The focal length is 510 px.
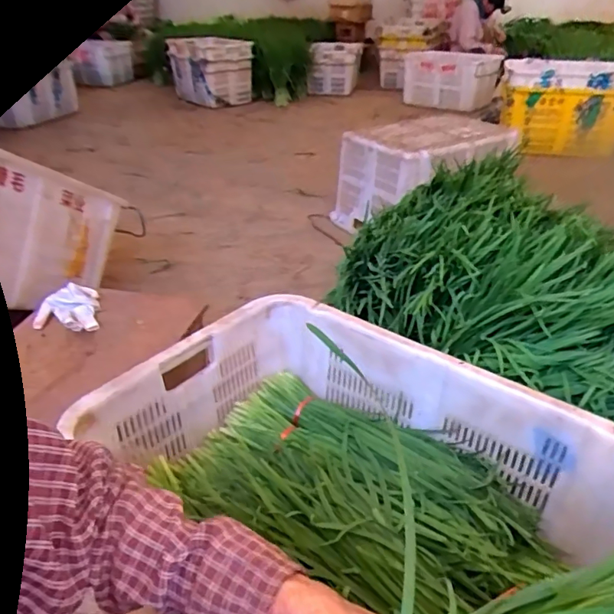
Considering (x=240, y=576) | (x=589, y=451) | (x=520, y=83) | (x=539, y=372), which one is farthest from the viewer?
(x=520, y=83)

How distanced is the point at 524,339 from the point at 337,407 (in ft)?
1.08

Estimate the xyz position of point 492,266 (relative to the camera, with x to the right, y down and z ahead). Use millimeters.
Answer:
(340, -75, 924)

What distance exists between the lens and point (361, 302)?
3.718 feet

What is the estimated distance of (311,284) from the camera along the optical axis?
1720mm

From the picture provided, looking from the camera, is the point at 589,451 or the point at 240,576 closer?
the point at 240,576

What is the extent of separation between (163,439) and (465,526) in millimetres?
461

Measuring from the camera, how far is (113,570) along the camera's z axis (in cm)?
36.6

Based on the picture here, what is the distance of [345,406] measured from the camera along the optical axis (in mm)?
895

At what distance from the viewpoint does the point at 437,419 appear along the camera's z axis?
80.7 cm

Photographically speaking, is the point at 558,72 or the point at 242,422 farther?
the point at 558,72

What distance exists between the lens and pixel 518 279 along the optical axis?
0.85 m

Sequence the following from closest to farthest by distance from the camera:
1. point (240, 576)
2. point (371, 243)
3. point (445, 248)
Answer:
point (240, 576) < point (445, 248) < point (371, 243)

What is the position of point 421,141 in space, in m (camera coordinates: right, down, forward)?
(0.408, -0.591, 1.802)

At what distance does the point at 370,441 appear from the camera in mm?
806

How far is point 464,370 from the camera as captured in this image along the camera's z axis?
0.75 m

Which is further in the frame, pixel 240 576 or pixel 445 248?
pixel 445 248

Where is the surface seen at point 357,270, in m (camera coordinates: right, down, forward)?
(0.113, -0.081, 1.126)

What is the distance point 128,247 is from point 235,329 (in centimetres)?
105.9

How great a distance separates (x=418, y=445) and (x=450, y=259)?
1.147 feet

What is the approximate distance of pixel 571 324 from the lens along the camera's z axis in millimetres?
775

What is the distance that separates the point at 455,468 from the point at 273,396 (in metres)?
0.34

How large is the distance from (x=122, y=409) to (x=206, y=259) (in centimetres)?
109.8
